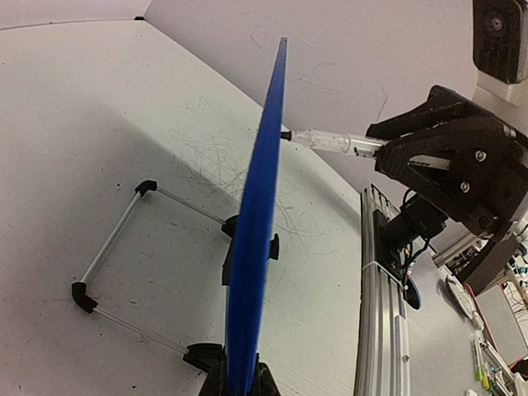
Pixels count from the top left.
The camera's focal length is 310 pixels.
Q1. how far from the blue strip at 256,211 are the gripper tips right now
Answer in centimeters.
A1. 6.5

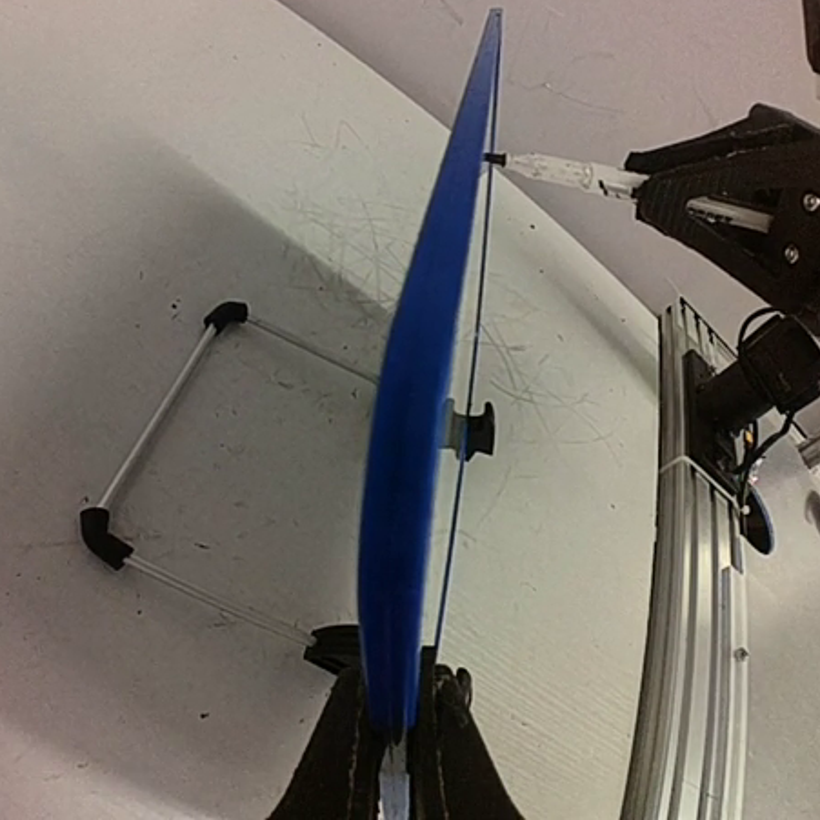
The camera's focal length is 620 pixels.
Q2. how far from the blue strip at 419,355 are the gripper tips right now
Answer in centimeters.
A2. 6.6

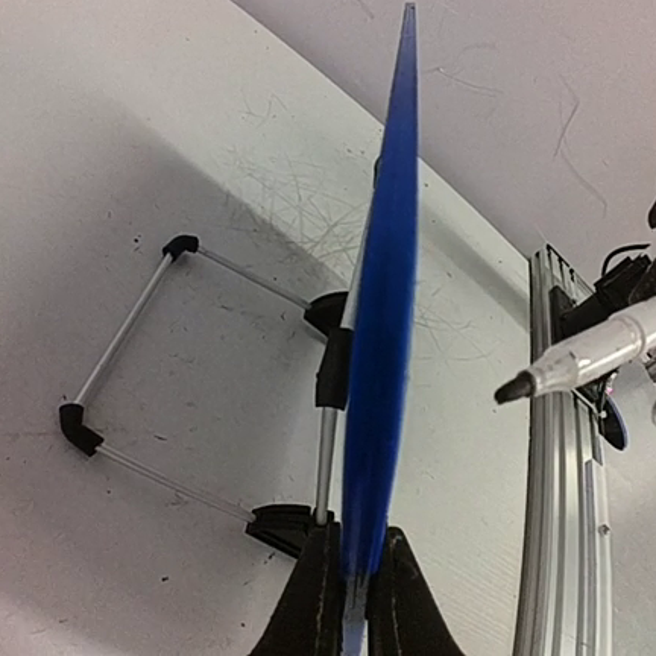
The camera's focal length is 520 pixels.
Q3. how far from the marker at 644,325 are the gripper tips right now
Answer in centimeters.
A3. 6.9

